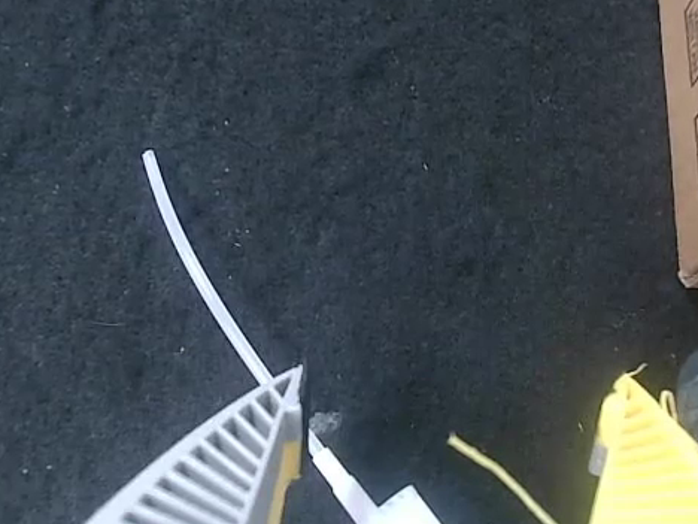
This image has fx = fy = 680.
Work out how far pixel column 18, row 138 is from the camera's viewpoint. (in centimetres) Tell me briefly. Estimated at 18.9 cm.
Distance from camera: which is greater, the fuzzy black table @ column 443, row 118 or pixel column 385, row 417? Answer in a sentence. That's the fuzzy black table @ column 443, row 118.
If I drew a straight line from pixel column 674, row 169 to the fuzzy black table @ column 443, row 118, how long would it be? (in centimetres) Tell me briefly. roughly 6.2 cm
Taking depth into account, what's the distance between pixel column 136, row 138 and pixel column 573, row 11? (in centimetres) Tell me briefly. 12.9 cm or so.
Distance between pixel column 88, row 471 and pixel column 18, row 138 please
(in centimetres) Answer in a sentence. That's roughly 9.2 cm.
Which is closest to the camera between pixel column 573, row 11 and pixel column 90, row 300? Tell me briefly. Pixel column 90, row 300, I think.
